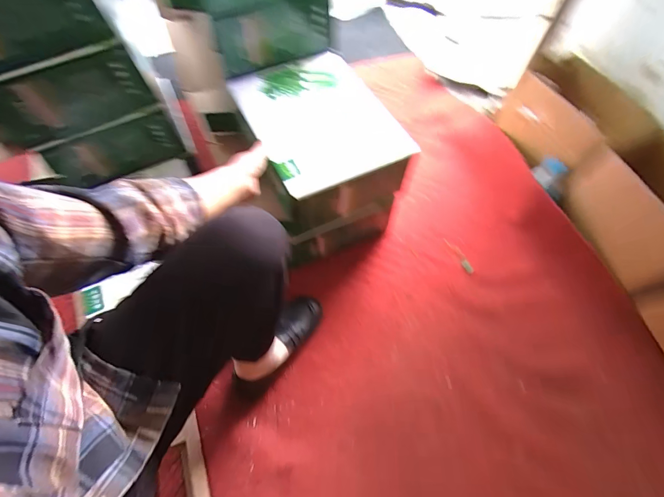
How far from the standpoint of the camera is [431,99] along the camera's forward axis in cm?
119.6

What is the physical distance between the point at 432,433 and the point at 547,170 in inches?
25.76

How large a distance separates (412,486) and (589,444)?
1.145 feet

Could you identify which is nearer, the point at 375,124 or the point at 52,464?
the point at 52,464

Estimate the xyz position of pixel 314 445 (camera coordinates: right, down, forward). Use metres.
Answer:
(-0.034, 0.389, 0.640)

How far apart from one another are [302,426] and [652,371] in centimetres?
72.5

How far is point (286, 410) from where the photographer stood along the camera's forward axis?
0.669m

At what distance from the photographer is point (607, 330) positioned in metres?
0.705

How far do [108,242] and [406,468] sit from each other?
0.636 m

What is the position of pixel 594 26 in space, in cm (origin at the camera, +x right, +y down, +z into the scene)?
(62.5, -52.9, 77.4)

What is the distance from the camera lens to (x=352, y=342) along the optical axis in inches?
28.49

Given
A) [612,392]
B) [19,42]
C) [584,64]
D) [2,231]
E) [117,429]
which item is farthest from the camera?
[584,64]

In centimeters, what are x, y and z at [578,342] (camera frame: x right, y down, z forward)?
(53.3, 20.3, 70.2)

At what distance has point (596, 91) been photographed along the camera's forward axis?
80.0 centimetres

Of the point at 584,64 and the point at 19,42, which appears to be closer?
the point at 19,42

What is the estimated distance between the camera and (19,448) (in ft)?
0.681

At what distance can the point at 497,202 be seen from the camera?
870 mm

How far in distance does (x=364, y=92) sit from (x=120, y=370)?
67.3 centimetres

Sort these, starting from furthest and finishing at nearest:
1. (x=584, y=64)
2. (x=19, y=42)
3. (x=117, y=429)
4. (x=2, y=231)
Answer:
(x=584, y=64) > (x=19, y=42) > (x=117, y=429) > (x=2, y=231)

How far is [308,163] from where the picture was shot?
92.9cm

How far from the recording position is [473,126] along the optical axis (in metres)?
0.970

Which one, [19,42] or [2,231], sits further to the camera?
[19,42]

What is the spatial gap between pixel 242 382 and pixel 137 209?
467 mm
